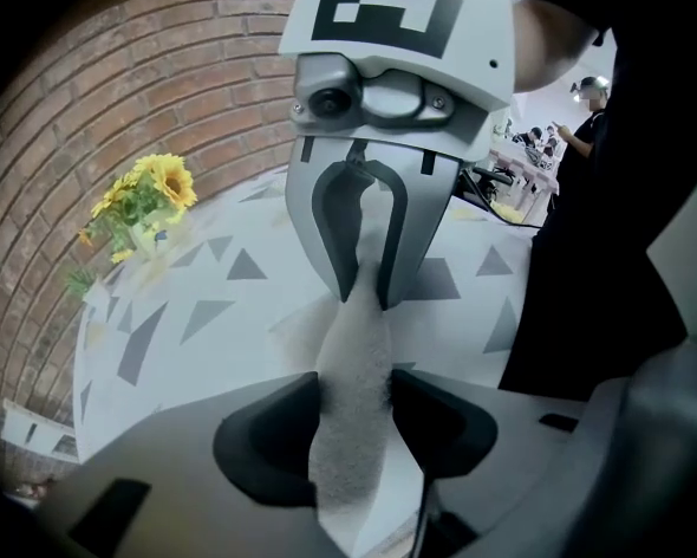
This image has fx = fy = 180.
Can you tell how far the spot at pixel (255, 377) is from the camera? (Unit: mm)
About 129 mm from the camera.
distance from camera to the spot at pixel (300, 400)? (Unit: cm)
6.9 cm.
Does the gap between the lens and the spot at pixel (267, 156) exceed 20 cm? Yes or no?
Yes
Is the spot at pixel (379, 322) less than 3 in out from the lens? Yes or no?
No
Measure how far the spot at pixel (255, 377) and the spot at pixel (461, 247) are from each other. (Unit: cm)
roughly 27.8 cm
